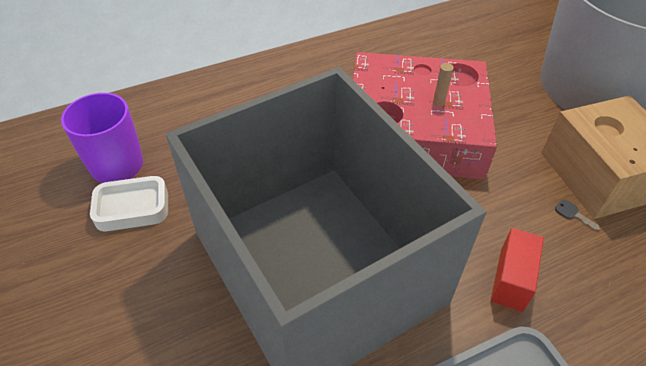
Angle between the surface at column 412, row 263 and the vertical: 0 degrees
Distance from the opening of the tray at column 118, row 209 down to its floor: 10 mm
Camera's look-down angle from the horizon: 50 degrees
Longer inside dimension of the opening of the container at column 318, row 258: 184 mm
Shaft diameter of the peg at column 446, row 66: 14 mm
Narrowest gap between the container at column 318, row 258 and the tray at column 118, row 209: 39 mm
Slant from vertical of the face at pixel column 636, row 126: 90 degrees
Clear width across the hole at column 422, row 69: 21 mm
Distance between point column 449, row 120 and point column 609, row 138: 161 mm
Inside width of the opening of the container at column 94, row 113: 61 mm
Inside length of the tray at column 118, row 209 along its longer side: 62 mm
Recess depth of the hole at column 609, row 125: 10 mm
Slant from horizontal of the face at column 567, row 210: 1 degree
